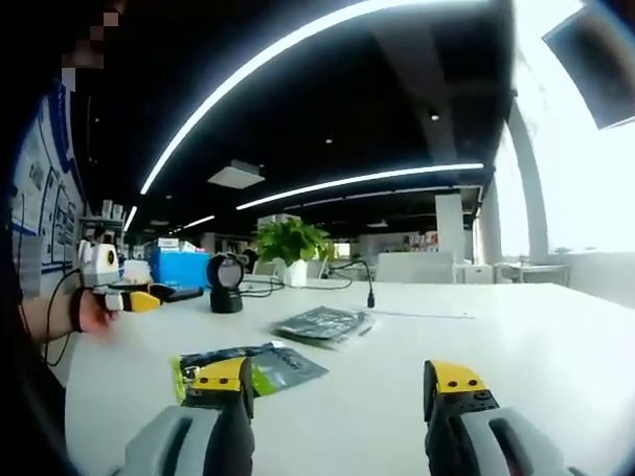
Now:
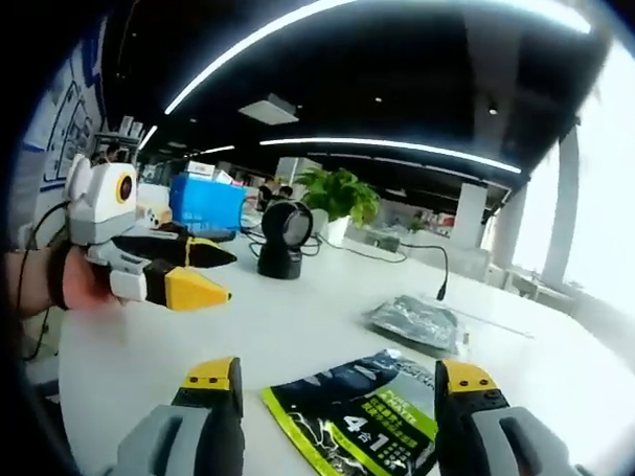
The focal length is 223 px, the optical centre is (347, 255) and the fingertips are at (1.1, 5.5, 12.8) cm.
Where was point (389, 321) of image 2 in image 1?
[287, 325]
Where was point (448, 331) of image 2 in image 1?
[346, 326]
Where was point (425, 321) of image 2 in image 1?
[324, 322]
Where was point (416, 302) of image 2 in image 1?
[329, 310]
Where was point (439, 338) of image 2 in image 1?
[329, 332]
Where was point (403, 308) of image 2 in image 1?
[311, 315]
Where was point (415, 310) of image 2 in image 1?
[321, 315]
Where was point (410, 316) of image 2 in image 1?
[313, 320]
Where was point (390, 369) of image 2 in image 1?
[259, 352]
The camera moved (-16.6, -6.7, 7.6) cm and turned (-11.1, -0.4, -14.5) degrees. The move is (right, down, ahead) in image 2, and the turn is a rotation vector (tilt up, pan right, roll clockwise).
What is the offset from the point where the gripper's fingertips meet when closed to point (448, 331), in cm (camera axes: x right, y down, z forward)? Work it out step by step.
Same point in image 1: (346, 326)
Lens distortion: too large to triangulate
Depth by eye ≈ 28.7 cm
Right of the camera ≈ 14.7 cm
Down from the camera ≈ 11.0 cm
From the fingertips = (right, down, depth) - fingertips = (14.7, 11.0, 28.7) - (1.1, 5.5, 12.8) = (13.6, 5.5, 15.9) cm
Is that point where the fingertips would close? no
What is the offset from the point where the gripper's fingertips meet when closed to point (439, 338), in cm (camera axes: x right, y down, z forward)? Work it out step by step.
Same point in image 1: (329, 332)
Lens distortion: too large to triangulate
Depth by eye ≈ 26.0 cm
Right of the camera ≈ 12.2 cm
Down from the camera ≈ 10.9 cm
From the fingertips = (right, down, depth) - fingertips = (12.2, 10.9, 26.0) - (1.1, 5.5, 12.8) = (11.1, 5.4, 13.2) cm
Is that point where the fingertips would close? no
